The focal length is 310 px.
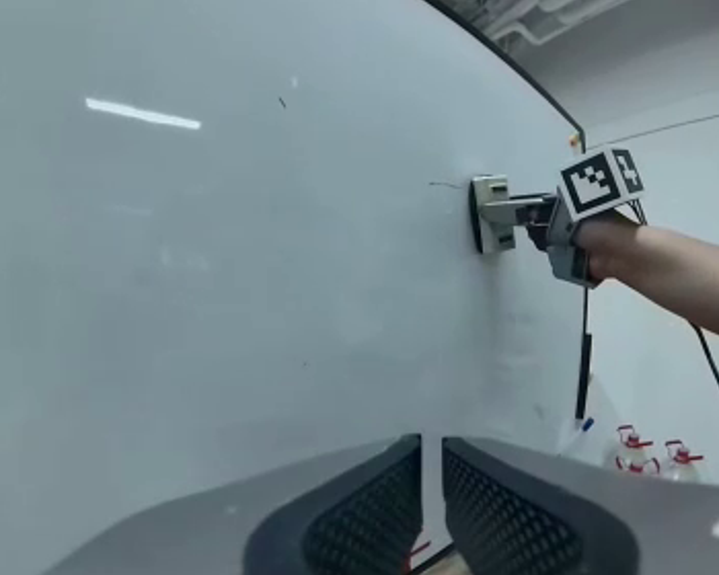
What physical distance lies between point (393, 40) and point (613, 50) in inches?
89.78

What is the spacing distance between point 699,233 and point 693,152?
45.8cm

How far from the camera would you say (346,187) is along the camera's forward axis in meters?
0.32

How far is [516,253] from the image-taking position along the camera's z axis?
0.49 meters

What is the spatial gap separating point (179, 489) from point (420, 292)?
324 millimetres

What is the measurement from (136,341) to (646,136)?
225.8cm

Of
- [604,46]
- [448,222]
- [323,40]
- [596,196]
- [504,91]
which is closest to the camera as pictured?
[596,196]

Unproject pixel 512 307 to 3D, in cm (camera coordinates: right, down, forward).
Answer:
(26.0, 3.4, 48.6)

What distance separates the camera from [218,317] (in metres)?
0.26

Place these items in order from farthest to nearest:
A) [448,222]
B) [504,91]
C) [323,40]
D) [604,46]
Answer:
[604,46]
[504,91]
[448,222]
[323,40]

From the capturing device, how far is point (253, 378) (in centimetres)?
27.5

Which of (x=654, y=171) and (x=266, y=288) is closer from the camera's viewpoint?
(x=266, y=288)

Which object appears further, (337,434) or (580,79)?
(580,79)

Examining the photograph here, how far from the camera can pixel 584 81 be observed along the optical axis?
154.2cm

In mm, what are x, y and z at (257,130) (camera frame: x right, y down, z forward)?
(-97, -142, 268)

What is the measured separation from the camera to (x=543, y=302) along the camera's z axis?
553mm

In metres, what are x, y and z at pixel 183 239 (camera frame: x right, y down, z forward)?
(-0.144, -0.038, 0.244)

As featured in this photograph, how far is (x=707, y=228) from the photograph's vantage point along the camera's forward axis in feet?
3.09

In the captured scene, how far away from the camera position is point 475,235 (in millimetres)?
426

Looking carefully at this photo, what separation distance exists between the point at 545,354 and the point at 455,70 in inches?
22.12

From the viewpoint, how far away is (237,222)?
266 mm

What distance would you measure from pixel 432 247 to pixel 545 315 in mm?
353

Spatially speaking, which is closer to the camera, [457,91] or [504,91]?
[457,91]
